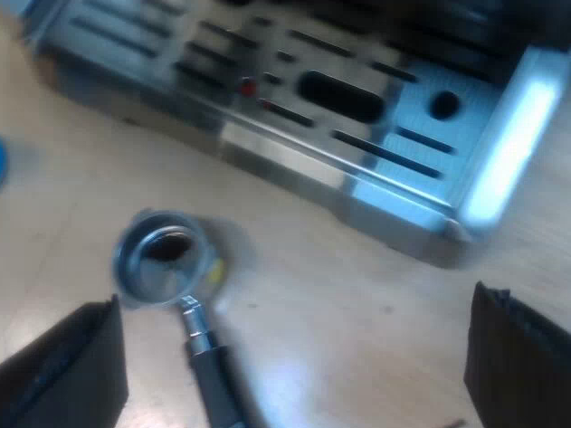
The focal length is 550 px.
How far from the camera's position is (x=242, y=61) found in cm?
34.6

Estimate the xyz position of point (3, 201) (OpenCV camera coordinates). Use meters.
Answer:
(-0.205, -0.009, 0.409)

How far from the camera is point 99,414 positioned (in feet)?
0.305

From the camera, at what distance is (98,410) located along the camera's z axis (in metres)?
0.092

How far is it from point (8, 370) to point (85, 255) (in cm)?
32.9

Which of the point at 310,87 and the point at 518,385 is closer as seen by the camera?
the point at 518,385

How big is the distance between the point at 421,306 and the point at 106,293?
0.209 m

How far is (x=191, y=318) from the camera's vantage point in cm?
34.4

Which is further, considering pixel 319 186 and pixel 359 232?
pixel 359 232

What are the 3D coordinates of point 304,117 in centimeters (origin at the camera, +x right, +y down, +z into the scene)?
(1.1, -5.8, 33.0)

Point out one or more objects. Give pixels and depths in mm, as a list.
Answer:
- table (358, 295): 352 mm
- machine (339, 96): 334 mm

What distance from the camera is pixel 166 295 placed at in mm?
338

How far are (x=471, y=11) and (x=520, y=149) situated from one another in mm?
87

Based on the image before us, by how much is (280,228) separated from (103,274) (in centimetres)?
12.6

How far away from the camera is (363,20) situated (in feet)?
1.114

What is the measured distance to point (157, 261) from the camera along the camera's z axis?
363 millimetres

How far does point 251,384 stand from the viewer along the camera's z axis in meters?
0.347
